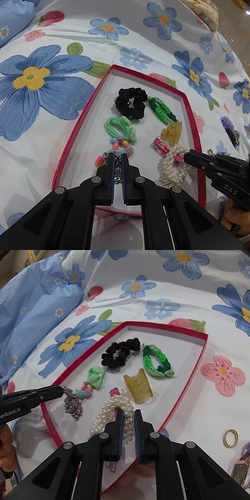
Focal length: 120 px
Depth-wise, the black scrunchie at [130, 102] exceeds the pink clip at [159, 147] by 3.5 cm.
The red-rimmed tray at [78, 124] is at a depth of 14.3 cm.
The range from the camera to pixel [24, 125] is 12.3 cm.
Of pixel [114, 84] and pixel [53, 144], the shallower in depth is pixel [53, 144].
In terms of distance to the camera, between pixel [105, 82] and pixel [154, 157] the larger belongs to pixel [105, 82].
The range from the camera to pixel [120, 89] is 21.8 cm.
